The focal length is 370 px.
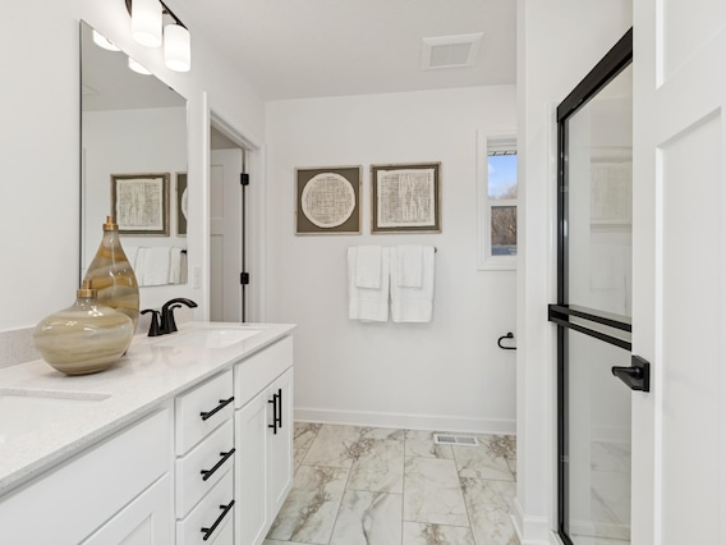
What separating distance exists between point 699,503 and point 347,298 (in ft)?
7.61

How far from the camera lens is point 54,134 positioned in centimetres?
118

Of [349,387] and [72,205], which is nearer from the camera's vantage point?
[72,205]

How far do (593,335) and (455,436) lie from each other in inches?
65.1

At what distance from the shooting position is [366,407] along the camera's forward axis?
110 inches

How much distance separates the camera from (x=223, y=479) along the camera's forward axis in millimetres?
1120

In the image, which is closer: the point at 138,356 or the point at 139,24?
the point at 138,356

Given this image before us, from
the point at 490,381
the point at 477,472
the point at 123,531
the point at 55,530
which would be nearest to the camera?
the point at 55,530

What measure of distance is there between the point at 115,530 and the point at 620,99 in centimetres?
168

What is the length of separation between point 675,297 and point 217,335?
5.16 feet

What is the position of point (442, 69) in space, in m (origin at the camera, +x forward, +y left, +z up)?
(2.44, -0.52, 1.33)

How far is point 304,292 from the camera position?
9.41 ft

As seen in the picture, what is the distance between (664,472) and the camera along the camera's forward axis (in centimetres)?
71

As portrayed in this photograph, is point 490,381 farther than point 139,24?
Yes

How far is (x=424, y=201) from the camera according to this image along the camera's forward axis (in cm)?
270

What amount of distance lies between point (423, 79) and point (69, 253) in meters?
2.32

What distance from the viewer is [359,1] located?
1.82 m

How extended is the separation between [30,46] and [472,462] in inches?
107

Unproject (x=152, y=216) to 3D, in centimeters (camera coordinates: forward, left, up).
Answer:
(162, 93, 25)

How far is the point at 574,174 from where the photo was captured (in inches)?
56.1

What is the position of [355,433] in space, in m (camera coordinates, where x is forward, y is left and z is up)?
(2.65, 0.05, -1.15)

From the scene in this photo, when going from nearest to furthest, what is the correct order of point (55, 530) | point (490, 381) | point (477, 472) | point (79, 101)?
point (55, 530) < point (79, 101) < point (477, 472) < point (490, 381)

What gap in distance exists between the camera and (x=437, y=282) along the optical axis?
2.71 m
